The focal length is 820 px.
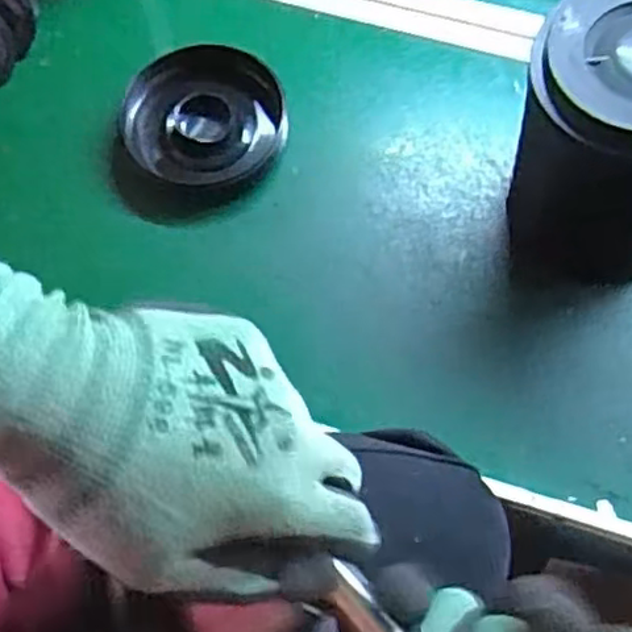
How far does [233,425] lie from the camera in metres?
0.259

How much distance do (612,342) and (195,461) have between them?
15.26 inches

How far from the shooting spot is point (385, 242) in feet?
1.924

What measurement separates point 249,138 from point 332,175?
0.078 m

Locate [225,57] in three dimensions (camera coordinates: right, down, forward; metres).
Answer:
(-0.068, -0.193, 0.621)

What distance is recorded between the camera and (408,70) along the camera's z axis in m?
0.642

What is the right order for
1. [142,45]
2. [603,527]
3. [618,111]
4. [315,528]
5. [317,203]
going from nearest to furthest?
[315,528] < [618,111] < [603,527] < [317,203] < [142,45]

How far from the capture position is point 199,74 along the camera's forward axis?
0.624 metres

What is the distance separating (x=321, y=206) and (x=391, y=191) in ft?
0.171

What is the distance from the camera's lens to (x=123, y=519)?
0.247 m

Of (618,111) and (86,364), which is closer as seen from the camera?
(86,364)

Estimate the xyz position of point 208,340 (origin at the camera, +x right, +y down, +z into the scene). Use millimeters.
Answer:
(-36, 8, 272)

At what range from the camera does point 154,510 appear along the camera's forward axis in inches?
9.74

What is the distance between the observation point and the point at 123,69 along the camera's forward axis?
26.07 inches

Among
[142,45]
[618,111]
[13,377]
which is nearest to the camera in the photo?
[13,377]

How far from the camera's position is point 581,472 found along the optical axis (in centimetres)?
52.6

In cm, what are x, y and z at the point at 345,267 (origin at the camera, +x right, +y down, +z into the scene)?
(2.1, -3.4, 58.8)

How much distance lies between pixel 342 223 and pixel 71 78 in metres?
0.255

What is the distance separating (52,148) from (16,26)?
3.89 inches

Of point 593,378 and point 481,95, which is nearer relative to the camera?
point 593,378

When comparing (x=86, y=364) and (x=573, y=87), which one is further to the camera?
(x=573, y=87)

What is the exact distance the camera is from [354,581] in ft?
1.001

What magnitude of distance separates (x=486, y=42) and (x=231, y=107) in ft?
0.671
